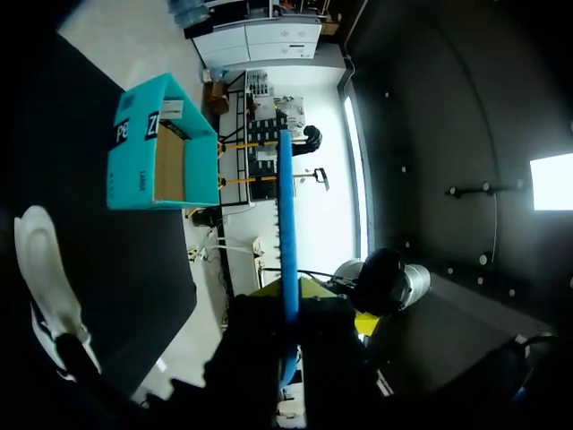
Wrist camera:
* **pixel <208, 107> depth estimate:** 261 cm.
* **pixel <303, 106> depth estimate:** 319 cm.
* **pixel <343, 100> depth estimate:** 324 cm.
